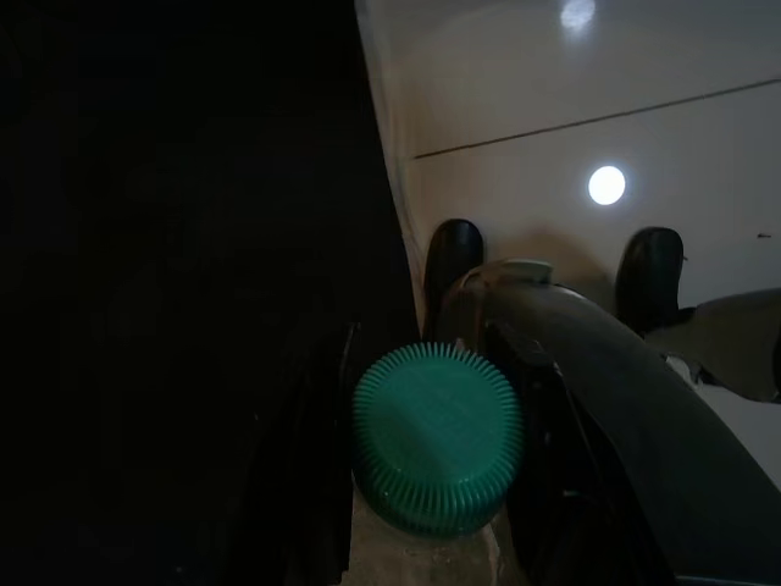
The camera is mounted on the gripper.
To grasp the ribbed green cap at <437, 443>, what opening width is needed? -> ~2.7 cm
